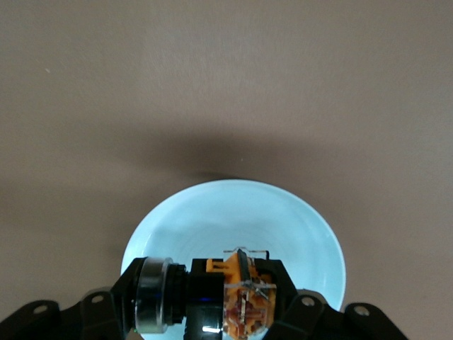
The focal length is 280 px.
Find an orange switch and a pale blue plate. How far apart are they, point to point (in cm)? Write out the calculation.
Orange switch: at (236, 295), depth ≈ 12.3 cm
Pale blue plate: at (283, 220), depth ≈ 23.0 cm
Gap in the image plane ≈ 4.5 cm
Depth gap = 23.0 − 12.3 = 10.7 cm
Distance = √(gap in the image plane² + depth gap²) = √(4.5² + 10.7²) = 11.6 cm
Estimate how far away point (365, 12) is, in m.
0.197
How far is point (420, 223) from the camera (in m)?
0.233
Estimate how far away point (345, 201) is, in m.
0.229
